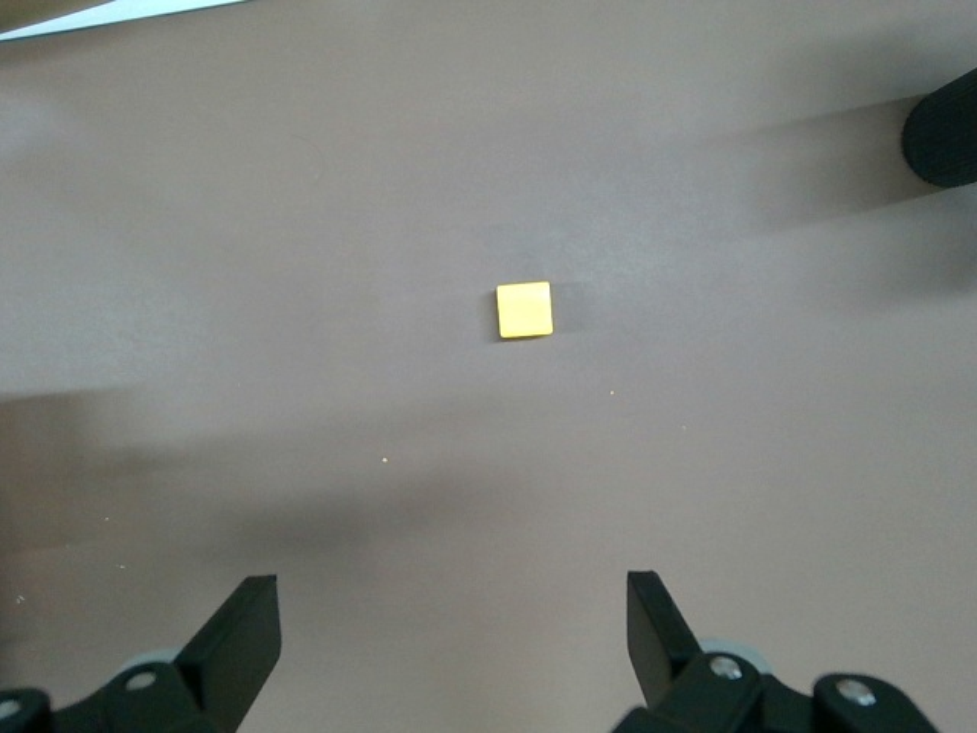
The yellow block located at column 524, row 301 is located 419 millimetres from the end effector's fingertips.
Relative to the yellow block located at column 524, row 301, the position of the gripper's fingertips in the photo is lower.
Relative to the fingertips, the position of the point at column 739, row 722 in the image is lower.
